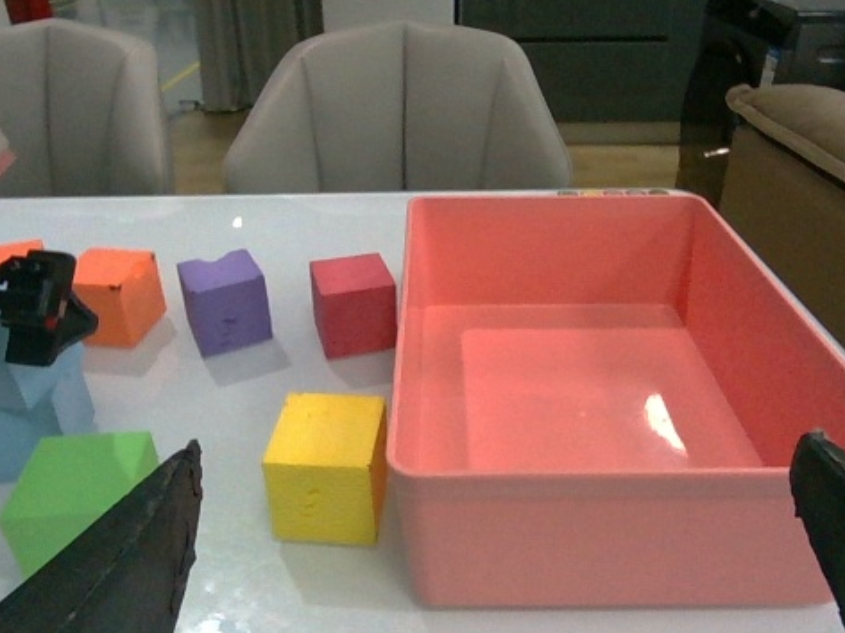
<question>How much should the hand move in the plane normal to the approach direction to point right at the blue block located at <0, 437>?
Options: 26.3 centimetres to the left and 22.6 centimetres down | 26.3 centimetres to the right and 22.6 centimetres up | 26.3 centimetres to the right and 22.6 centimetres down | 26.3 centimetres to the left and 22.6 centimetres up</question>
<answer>26.3 centimetres to the left and 22.6 centimetres down</answer>
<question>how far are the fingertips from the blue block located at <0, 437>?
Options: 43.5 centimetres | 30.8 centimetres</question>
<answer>43.5 centimetres</answer>
